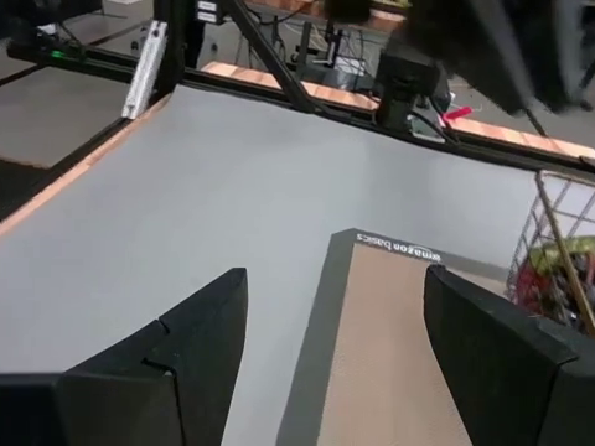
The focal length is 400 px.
Q1. depth from camera for pixel <448, 32>
Give it in metres. A rough figure will do.
A1. 0.20

Q2. How far from the camera would you say pixel <46, 352> is, in metres? A rough figure will do.
A2. 0.28

Q3. Q: distance between pixel <448, 32> and pixel <148, 48>, in metres? A rough figure will do.
A3. 0.50

Q4. Pixel <210, 164> further away than pixel <148, 48>? True or false?
A4. False

